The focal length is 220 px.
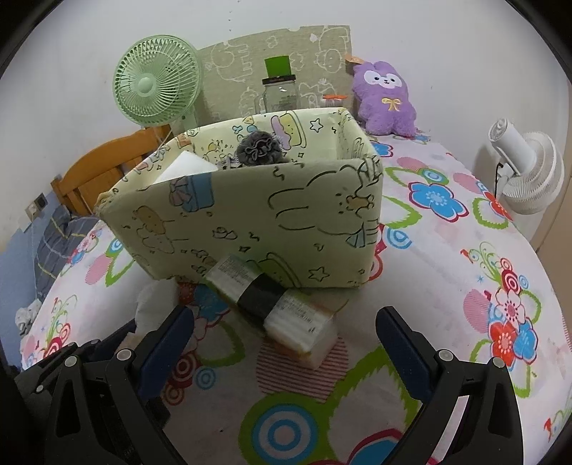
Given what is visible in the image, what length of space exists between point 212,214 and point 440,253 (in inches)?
7.26

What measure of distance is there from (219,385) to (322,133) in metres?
0.239

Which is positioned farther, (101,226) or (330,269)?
(101,226)

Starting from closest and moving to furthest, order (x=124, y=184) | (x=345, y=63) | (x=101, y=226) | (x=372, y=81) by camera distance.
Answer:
(x=124, y=184)
(x=101, y=226)
(x=372, y=81)
(x=345, y=63)

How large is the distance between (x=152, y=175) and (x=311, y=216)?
165 millimetres

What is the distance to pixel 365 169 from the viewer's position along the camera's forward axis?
3.44 inches

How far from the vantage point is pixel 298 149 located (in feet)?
0.726

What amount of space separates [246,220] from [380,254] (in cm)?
11.7

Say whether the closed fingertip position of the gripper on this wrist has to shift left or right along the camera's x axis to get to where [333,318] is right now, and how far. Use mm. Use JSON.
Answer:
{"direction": "right", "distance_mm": 20}

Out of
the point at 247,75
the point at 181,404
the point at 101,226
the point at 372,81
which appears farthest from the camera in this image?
the point at 247,75

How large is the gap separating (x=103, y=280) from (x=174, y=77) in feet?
1.210

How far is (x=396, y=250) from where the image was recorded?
6.75 inches

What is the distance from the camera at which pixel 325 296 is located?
0.498 feet

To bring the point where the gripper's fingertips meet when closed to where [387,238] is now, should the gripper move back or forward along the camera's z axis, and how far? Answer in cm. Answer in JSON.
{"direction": "forward", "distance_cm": 5.4}

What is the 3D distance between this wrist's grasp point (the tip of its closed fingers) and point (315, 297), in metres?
0.031

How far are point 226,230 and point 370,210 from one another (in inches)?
3.07

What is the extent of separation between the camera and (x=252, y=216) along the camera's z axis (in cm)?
11.2

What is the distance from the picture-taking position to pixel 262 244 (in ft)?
0.414

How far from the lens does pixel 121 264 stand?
219mm

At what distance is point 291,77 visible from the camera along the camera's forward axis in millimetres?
351

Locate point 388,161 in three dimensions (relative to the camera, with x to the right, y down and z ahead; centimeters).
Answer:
(16.1, -12.9, 29.5)

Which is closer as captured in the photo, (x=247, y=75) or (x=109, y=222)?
(x=109, y=222)

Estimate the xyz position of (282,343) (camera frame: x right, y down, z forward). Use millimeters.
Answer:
(-1, 43, 90)

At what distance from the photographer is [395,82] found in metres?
0.343

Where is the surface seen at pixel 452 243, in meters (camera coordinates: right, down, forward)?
(0.160, -0.002, 0.164)

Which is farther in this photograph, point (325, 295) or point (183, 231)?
point (325, 295)

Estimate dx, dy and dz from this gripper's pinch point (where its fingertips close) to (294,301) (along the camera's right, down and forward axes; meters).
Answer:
(0.003, -0.011, -0.033)
